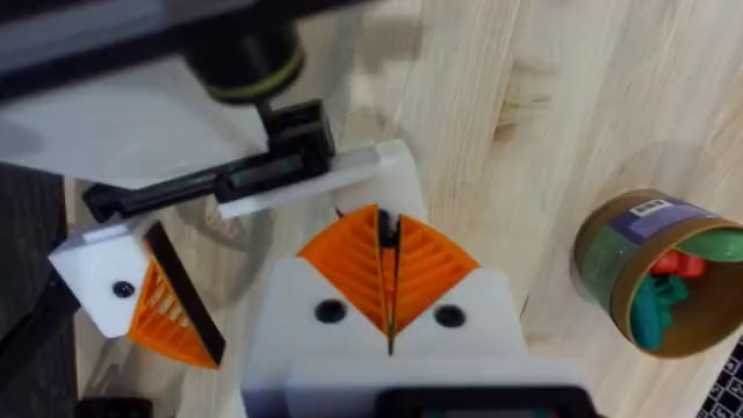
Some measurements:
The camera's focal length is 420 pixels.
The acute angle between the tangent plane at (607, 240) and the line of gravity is 6°.
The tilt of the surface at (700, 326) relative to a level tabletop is 79°.
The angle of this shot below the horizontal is 67°.
